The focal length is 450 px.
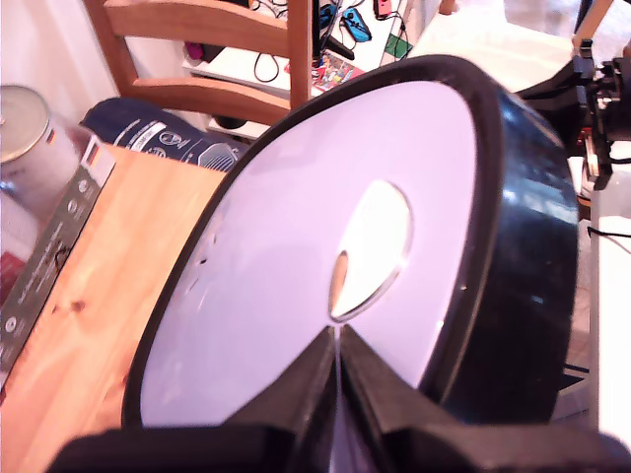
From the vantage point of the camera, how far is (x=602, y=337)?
0.46 m

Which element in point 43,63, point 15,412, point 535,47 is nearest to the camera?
point 15,412

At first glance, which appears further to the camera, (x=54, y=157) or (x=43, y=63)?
(x=43, y=63)

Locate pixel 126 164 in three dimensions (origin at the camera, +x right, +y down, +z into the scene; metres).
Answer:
(-0.232, -0.086, 0.541)

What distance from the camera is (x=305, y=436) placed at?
80mm

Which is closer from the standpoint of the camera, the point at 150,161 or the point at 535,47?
the point at 150,161

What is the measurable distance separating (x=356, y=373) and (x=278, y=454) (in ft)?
0.13

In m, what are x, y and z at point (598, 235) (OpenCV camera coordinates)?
(0.319, 0.000, 0.511)

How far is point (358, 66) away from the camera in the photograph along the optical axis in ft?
3.44

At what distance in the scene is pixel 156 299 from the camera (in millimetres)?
468

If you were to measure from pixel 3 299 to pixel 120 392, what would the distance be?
13.7cm

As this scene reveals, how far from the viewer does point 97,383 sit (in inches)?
17.01

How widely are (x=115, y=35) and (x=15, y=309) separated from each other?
41.3 centimetres

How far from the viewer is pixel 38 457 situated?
15.85 inches

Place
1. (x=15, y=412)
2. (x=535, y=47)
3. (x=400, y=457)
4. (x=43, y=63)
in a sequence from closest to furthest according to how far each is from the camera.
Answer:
(x=400, y=457) < (x=15, y=412) < (x=43, y=63) < (x=535, y=47)

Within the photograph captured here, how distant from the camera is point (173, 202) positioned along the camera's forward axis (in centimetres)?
51.9

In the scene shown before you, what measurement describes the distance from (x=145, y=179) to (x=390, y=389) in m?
0.50

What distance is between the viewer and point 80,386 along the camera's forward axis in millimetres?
431

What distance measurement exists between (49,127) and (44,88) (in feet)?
0.93

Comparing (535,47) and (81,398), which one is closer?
(81,398)

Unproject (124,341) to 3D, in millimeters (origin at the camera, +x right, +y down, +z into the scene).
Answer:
(-195, 107, 450)

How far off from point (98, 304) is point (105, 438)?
1.505 ft

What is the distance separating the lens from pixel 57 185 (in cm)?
44.6
